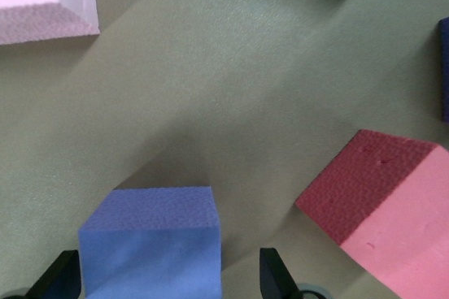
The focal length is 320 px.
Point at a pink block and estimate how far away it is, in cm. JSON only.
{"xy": [379, 200], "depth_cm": 13.4}
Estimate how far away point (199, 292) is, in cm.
13.4
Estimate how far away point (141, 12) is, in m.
0.175
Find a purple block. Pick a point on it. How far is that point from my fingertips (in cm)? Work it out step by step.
Where the fingertips would meet: at (169, 255), depth ≈ 16.4 cm
Purple block: at (151, 241), depth ≈ 13.1 cm
Ahead = object depth - fingertip depth = 13.1 - 16.4 = -3.3 cm
Right of the fingertips ≈ -0.5 cm
Down from the fingertips ≈ -1.8 cm
Distance = √(ahead² + right² + down²) = √((-3.3)² + (-0.5)² + (-1.8)²) = 3.8 cm
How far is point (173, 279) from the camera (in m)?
0.133
